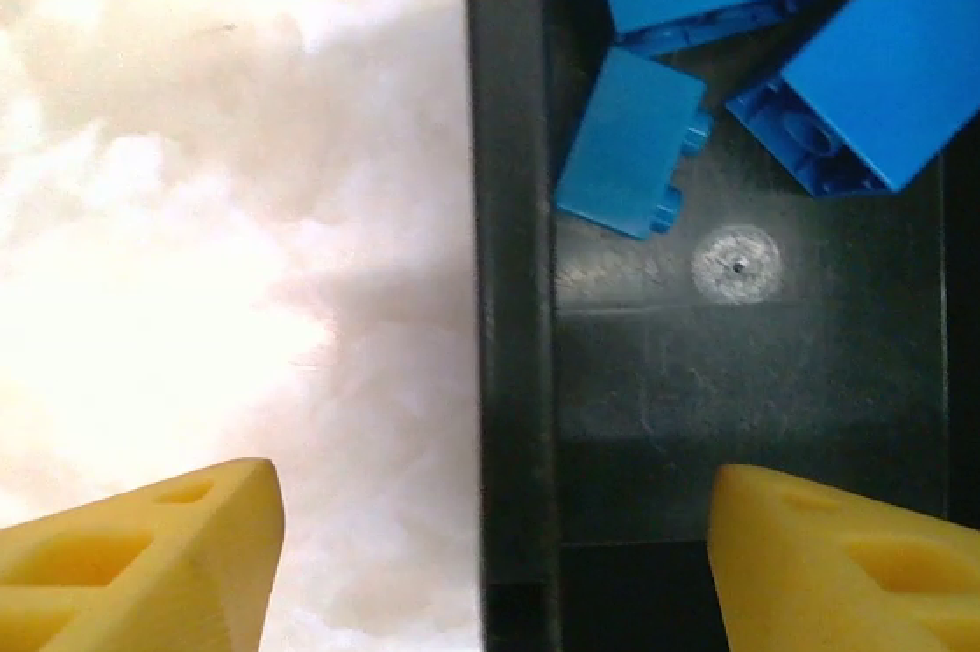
Is the blue plastic brick at (919, 48) on the left-hand side of the gripper?
1: No
2: Yes
1
On the screen, to get to the black plastic bin at (893, 372), which vertical direction does the blue plastic brick at (919, 48) need to take?
1: up
2: down
2
Which way must the black plastic bin at (893, 372) move, left or right in the image, to line up with the gripper?
1: left
2: right
1
